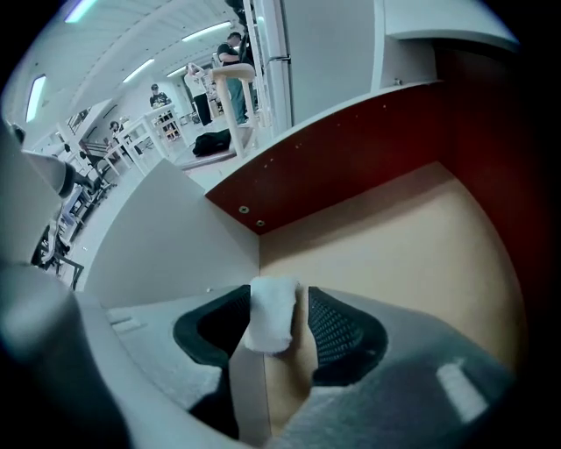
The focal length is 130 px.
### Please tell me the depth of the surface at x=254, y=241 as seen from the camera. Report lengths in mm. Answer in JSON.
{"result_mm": 185}

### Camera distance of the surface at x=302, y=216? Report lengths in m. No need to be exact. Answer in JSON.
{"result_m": 0.17}

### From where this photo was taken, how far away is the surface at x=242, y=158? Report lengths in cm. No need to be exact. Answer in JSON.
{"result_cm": 43}

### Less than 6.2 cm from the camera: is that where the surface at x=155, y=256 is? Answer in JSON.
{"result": false}

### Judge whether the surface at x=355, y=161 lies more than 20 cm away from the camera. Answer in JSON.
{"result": false}

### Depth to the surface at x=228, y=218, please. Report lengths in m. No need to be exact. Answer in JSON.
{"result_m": 0.15}

